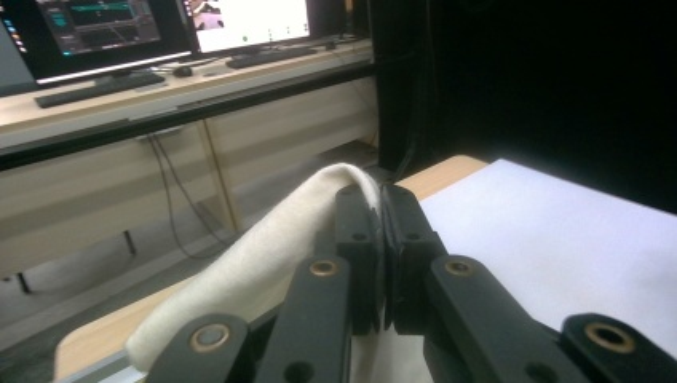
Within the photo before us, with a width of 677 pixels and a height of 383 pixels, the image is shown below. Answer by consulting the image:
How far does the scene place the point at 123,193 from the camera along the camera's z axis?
1.273 metres

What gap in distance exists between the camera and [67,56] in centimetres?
129.5

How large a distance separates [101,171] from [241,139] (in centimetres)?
54.1

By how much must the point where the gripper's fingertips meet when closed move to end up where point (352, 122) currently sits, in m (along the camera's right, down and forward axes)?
(0.060, -0.382, 1.755)

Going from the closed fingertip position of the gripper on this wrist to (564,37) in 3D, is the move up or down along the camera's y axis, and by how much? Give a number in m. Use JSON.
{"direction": "up", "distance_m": 0.483}

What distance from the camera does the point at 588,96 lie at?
3.455ft

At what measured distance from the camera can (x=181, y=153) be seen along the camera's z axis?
1.372m

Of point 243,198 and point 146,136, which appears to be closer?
point 146,136

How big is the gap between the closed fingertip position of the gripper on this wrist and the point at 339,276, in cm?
4.6

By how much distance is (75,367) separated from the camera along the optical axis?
0.407 meters

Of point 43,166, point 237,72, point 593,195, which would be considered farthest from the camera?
point 237,72

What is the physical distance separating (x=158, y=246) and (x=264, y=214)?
501mm

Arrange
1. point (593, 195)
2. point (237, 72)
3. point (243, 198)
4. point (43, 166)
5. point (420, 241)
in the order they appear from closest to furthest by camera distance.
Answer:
1. point (420, 241)
2. point (593, 195)
3. point (43, 166)
4. point (237, 72)
5. point (243, 198)

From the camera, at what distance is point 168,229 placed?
167.8 centimetres

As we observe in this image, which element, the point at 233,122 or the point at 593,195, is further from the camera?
the point at 233,122

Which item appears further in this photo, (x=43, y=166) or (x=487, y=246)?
(x=43, y=166)

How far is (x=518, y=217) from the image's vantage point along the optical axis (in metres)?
0.549

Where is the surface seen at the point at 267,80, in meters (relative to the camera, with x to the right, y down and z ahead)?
(-0.304, -0.472, 1.470)

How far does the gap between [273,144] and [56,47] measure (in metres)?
0.876

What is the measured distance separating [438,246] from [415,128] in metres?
1.574

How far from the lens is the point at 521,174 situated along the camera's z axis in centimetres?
66.2

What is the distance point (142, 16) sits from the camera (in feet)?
4.548

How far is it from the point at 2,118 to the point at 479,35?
5.301ft

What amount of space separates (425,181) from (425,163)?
39.97 inches

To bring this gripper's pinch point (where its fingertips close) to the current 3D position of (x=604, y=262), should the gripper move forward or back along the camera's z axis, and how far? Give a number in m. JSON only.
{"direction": "forward", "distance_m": 0.340}

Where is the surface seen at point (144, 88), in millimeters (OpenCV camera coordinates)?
(-729, -386, 1289)

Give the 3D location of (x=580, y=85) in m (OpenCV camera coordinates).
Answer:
(0.747, -0.329, 1.064)
